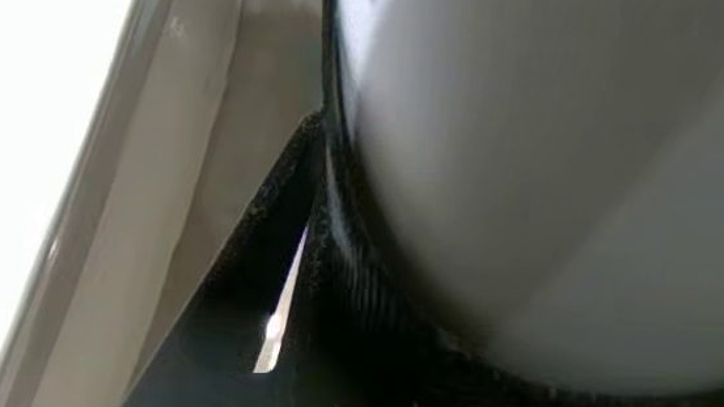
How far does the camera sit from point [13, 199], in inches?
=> 12.6 in.
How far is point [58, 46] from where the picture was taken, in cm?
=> 32.8 cm.
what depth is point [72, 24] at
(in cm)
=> 32.9 cm.
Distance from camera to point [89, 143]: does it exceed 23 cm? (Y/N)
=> Y.
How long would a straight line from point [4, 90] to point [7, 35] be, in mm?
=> 21 mm.
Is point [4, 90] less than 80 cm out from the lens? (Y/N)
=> Y.
